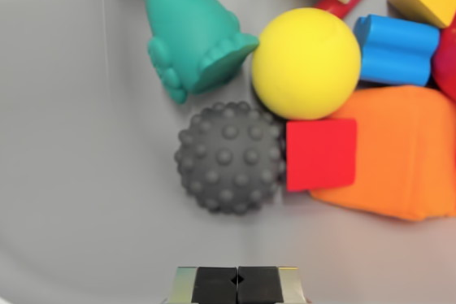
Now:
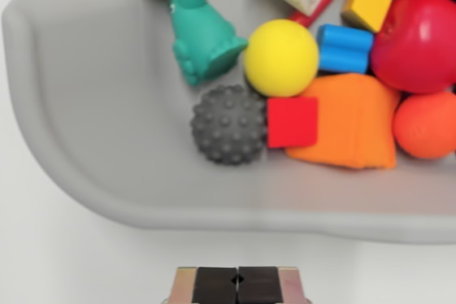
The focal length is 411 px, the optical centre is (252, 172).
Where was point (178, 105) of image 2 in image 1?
[160, 128]
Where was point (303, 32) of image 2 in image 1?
[340, 26]
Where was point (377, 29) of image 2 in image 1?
[447, 23]
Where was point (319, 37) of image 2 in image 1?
[359, 34]
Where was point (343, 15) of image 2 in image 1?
[392, 2]
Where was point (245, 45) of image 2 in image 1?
[254, 45]
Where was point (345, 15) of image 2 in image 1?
[397, 1]
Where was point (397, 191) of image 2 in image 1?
out of view
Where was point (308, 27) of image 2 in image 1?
[343, 19]
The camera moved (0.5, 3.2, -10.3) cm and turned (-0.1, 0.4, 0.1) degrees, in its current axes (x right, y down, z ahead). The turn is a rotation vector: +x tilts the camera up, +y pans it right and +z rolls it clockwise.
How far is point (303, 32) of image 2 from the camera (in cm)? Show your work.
Same point in image 1: (340, 26)
Lens distortion: small
Without the rotation = (340, 26) rotated by (0.1, -0.4, -0.1) degrees = (337, 25)
Parallax in x = 337 − 303 = 34 px
Pixels from centre = 337 − 252 = 85 px
Depth = (focal length × move right − pixels from centre × move ahead) ÷ parallax = (411 × 0.5 − 85 × (-10.3)) ÷ 34 = (205.5 − (-875.5)) ÷ 34 = 1081 ÷ 34 = 31.8 cm
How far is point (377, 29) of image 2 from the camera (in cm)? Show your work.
Same point in image 1: (447, 23)
Lens distortion: small
Without the rotation = (447, 23) rotated by (0.1, -0.4, -0.1) degrees = (443, 22)
Parallax in x = 443 − 377 = 66 px
Pixels from centre = 443 − 252 = 191 px
Depth = (focal length × move right − pixels from centre × move ahead) ÷ parallax = (411 × 0.5 − 191 × (-10.3)) ÷ 66 = (205.5 − (-1967.3)) ÷ 66 = 2172.8 ÷ 66 = 32.9 cm
